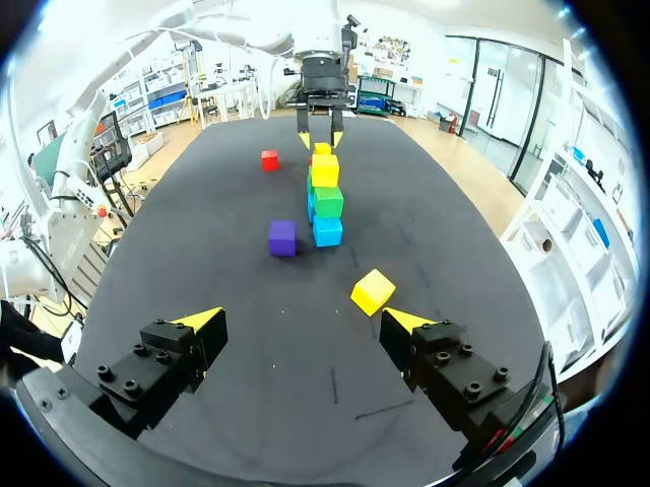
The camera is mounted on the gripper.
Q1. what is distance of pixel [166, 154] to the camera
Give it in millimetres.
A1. 2234mm

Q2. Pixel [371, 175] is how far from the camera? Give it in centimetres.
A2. 39.7cm

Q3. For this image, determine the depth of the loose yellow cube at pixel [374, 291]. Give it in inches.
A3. 7.6in

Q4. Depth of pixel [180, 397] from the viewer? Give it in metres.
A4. 0.132m

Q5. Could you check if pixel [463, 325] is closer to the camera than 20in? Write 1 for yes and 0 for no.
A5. 1

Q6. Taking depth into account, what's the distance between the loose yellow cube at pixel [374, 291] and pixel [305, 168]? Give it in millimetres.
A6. 289mm

